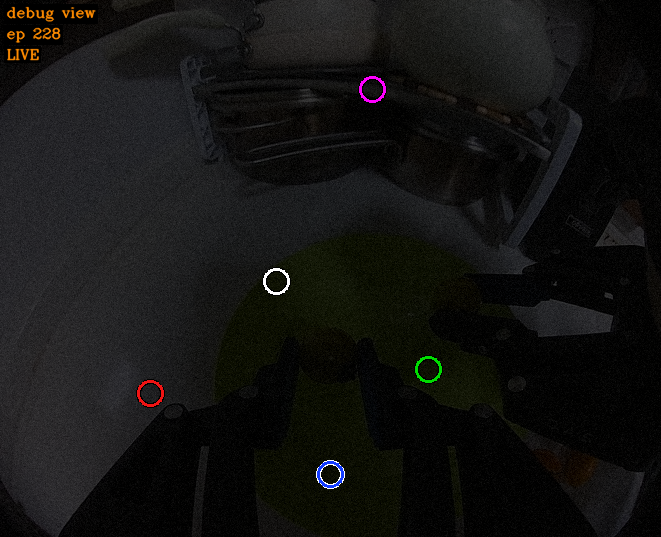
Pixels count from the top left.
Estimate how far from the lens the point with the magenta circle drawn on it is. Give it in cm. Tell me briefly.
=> Estimated at 15.9 cm.
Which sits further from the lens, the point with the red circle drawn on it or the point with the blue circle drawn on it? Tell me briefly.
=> Farther: the point with the red circle drawn on it
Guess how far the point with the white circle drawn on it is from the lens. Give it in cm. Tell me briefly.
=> 18.0 cm, roughly.
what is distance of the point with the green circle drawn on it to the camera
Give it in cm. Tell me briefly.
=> Roughly 15.7 cm from the viewpoint.
